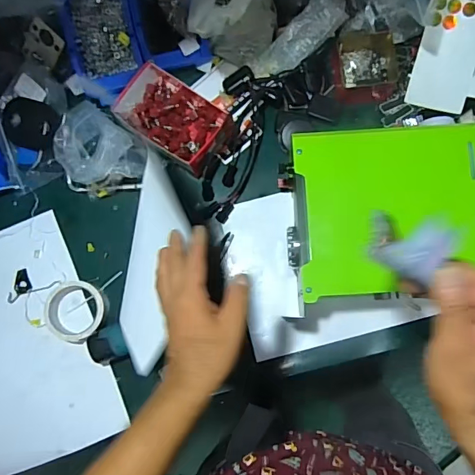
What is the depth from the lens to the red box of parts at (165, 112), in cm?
73.1
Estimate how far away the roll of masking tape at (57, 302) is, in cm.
70.7
